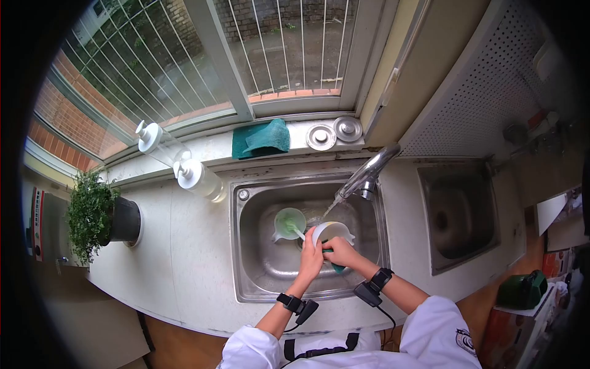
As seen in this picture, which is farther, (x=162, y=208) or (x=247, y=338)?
(x=162, y=208)

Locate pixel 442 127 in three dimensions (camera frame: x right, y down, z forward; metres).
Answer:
(0.349, -0.169, 0.386)

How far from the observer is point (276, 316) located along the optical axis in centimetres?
34.2

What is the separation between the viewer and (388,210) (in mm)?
580

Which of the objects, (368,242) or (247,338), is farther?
(368,242)

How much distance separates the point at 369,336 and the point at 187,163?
733 mm

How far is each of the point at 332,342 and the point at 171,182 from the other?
779 millimetres

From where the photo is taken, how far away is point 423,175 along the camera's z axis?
613mm

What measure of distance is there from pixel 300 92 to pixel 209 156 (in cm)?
39.1

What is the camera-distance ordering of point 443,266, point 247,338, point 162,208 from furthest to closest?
point 162,208 → point 443,266 → point 247,338

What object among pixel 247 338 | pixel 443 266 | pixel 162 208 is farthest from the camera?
pixel 162 208

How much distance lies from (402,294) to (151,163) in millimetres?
873

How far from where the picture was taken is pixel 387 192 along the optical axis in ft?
1.944

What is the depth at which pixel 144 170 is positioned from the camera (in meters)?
0.516

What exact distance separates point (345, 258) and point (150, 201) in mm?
800

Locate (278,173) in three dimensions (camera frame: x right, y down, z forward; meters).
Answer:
(-0.103, -0.061, 0.610)

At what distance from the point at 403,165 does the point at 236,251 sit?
2.109ft

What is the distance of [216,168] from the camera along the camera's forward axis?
588 mm

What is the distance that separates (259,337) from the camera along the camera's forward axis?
284 millimetres

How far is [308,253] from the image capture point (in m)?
0.465

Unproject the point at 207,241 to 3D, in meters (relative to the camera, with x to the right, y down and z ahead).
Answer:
(-0.350, 0.169, 0.558)

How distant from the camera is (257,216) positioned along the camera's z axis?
72.0cm
